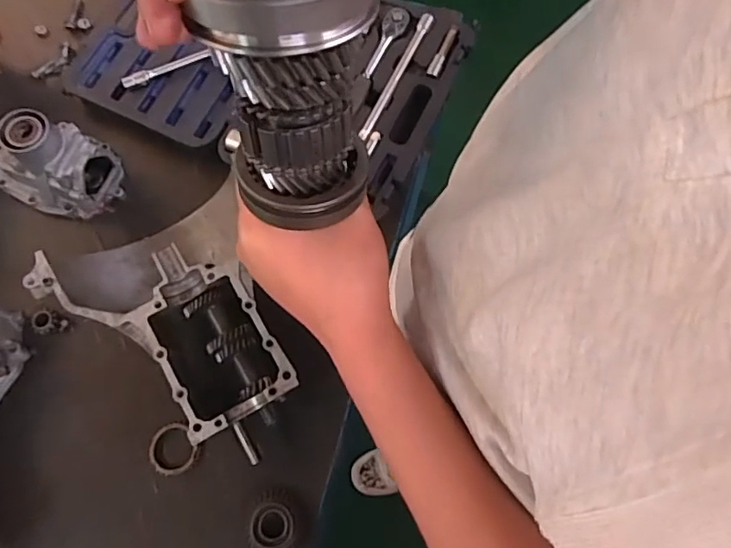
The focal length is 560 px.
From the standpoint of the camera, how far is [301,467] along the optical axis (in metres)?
0.71

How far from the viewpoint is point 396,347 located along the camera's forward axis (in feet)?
0.99

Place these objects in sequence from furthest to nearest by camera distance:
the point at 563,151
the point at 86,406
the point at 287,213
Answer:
the point at 86,406 > the point at 287,213 > the point at 563,151

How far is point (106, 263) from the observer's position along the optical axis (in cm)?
75.5

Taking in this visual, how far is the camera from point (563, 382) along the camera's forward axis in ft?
0.71

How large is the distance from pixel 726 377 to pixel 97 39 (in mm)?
1001

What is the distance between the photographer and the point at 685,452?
0.17m

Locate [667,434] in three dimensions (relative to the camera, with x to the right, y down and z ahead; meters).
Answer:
(0.096, 0.051, 0.177)

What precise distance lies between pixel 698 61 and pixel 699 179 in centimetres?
4.1

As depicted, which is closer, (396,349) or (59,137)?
(396,349)

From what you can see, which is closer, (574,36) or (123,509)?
(574,36)

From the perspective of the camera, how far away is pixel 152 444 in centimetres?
72.4

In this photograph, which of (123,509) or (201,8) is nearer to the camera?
(201,8)

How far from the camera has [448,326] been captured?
33.3 cm

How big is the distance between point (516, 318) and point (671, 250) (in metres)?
0.07

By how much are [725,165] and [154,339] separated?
2.021 feet

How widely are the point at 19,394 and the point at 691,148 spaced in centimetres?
83.1

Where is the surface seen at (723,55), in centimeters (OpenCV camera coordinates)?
(11.7, -7.2, 17.8)

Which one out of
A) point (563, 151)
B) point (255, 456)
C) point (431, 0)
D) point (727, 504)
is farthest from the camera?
point (431, 0)

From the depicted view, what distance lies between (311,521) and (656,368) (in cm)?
59.5

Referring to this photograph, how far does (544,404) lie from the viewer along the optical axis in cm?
22.4

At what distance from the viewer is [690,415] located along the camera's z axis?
0.17 meters

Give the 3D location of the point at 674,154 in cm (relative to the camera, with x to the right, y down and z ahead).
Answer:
(10.8, -4.2, 19.3)
